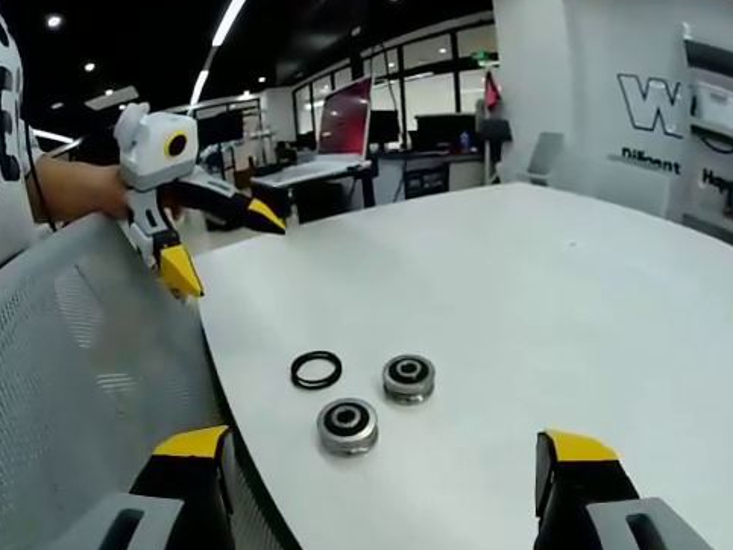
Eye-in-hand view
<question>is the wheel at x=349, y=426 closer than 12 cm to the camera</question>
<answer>No.</answer>
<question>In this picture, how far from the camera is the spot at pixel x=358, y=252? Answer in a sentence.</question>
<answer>Its depth is about 54 cm.</answer>
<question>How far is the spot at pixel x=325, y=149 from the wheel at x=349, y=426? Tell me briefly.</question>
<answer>About 92 cm.</answer>
